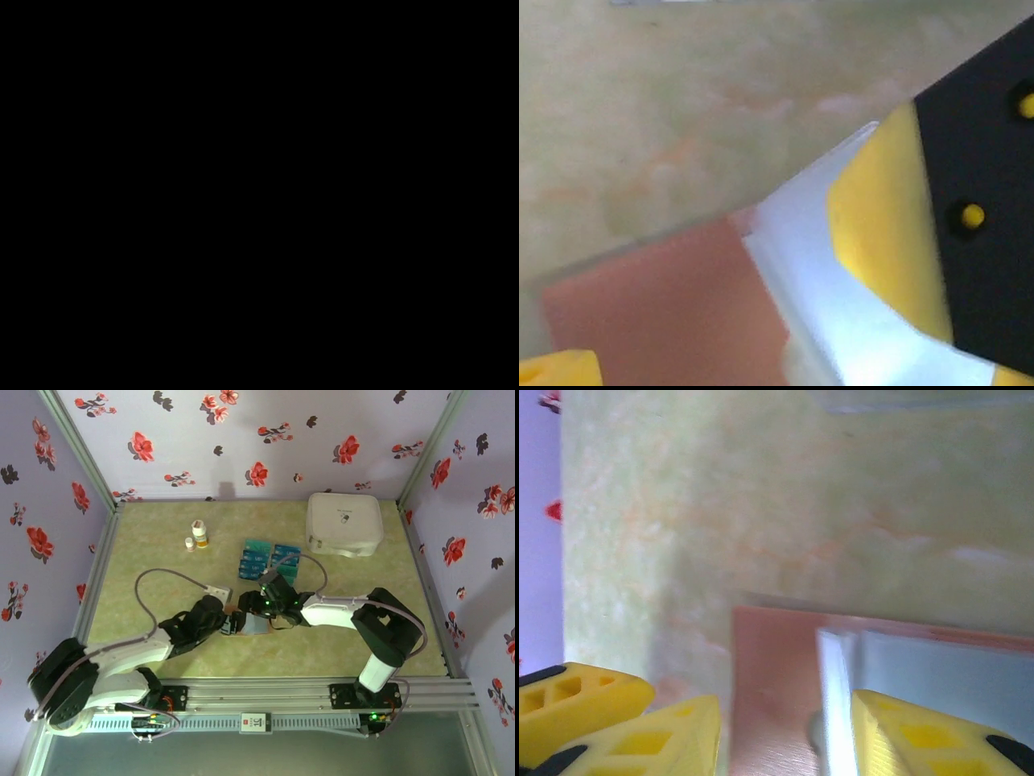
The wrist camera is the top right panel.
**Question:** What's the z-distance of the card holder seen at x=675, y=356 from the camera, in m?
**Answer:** 0.154 m

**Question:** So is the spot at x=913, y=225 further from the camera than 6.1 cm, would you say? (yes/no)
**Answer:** Yes

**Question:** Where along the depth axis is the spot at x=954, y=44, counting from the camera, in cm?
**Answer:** 21.3 cm

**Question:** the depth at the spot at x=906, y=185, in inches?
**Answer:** 3.0 in

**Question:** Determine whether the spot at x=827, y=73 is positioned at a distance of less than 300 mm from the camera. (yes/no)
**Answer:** Yes

